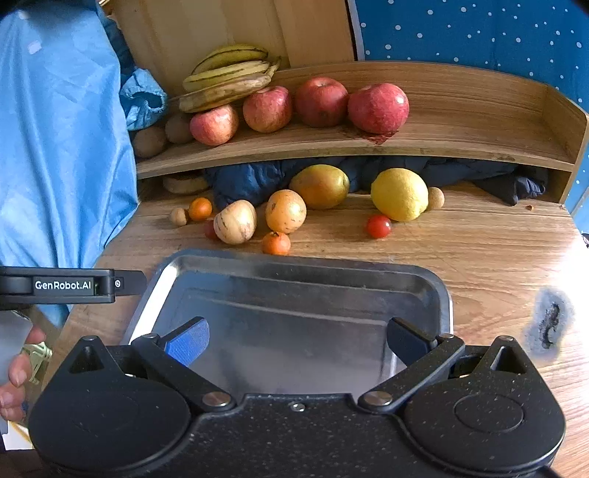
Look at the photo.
**Which side of the yellow lemon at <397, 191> do I nudge, left or right, so it ends up farther from the middle of the image?**
Left

**Is it a mistake to think the yellow lemon is larger in real life than the small red tomato at <379, 226>?**
No

**If a sorter got both items wrong, which would it have put in the 'large' bin: the yellow lemon or the small red tomato at <379, 226>?**
The small red tomato

